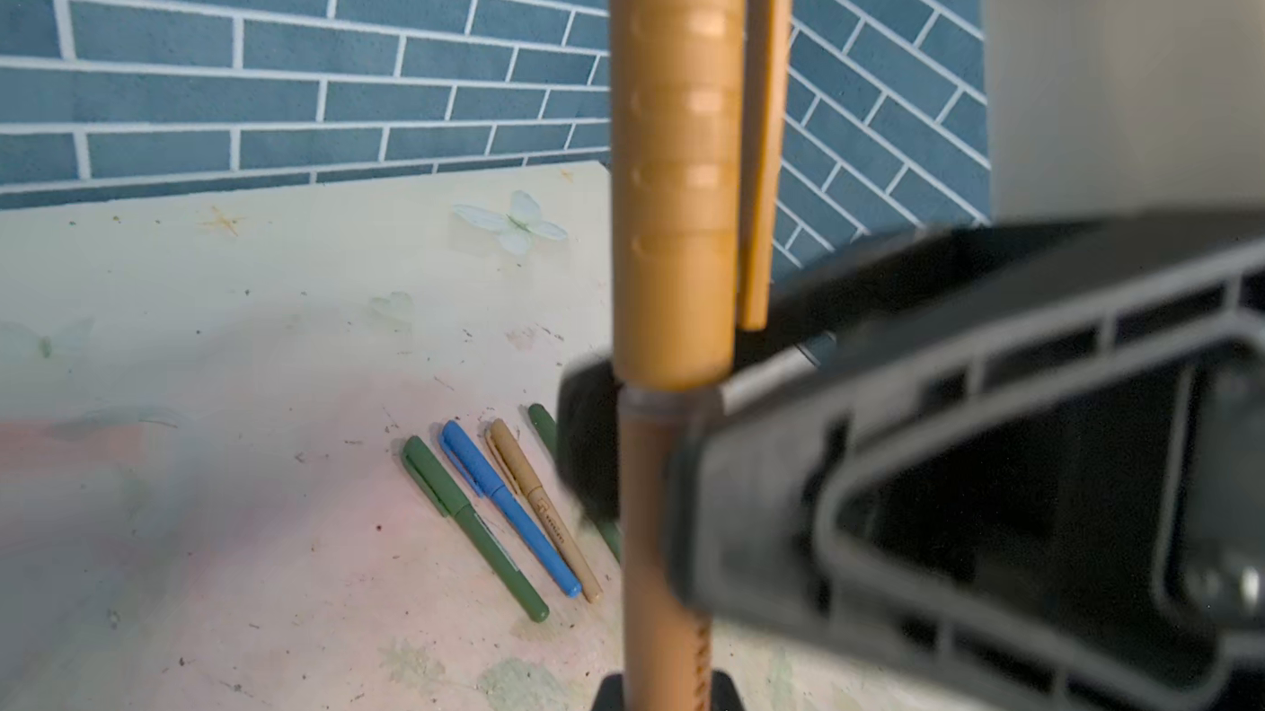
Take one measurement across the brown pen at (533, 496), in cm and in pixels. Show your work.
Real size ≈ 13.1 cm
Edge pixels: (491, 425), (594, 601)
Size in pixels = √((594 − 491)² + (601 − 425)²) = 204 px
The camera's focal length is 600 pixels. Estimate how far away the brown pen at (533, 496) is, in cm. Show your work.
Depth = focal length × real size / size in pixels = 600 × 13.1 / 204 = 38.5 cm
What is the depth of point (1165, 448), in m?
0.076
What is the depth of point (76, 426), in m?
0.313
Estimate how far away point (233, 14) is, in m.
0.405
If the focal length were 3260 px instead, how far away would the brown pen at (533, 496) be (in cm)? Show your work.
Depth = focal length × real size / size in pixels = 3260 × 13.1 / 204 = 209.3 cm
